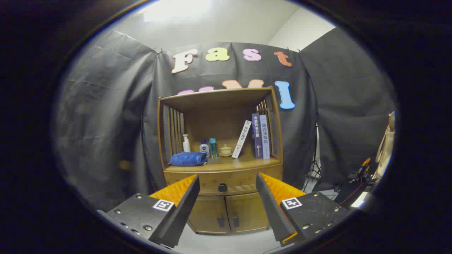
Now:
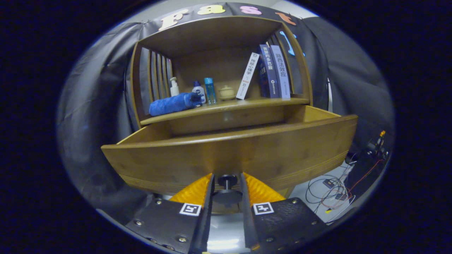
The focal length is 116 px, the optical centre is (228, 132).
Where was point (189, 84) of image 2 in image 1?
[197, 139]
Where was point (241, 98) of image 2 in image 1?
[235, 157]
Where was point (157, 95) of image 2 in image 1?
[174, 146]
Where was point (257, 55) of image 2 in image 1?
[249, 123]
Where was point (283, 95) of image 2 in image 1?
[264, 157]
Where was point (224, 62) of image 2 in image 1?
[225, 122]
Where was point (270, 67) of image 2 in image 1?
[257, 135]
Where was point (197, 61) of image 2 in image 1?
[204, 119]
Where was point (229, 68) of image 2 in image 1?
[228, 128]
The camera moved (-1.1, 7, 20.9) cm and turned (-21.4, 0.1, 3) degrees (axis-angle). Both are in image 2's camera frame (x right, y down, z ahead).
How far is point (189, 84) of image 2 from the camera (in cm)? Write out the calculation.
Same point in image 1: (197, 139)
Lens distortion: too large to triangulate
Depth by eye ≈ 56.8 cm
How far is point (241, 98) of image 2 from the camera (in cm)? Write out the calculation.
Same point in image 1: (235, 157)
Lens distortion: too large to triangulate
Depth by eye ≈ 44.8 cm
